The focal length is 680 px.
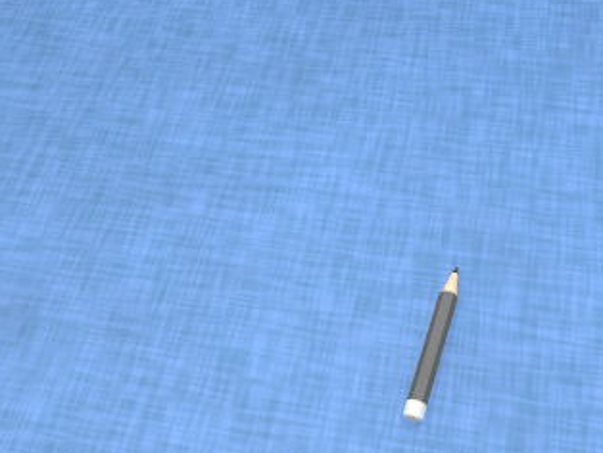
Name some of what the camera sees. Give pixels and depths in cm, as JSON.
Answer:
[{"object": "pencil", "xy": [431, 352], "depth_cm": 34.5}]

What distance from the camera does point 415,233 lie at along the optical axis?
396mm

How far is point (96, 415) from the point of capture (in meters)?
0.359

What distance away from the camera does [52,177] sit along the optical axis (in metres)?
0.451

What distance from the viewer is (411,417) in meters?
0.330

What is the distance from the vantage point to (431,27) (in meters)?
0.483

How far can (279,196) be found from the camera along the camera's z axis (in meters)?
0.422

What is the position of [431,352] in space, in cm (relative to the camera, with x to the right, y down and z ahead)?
(6.8, 6.5, 34.5)

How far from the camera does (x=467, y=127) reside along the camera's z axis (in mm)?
433

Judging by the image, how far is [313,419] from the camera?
0.343 meters
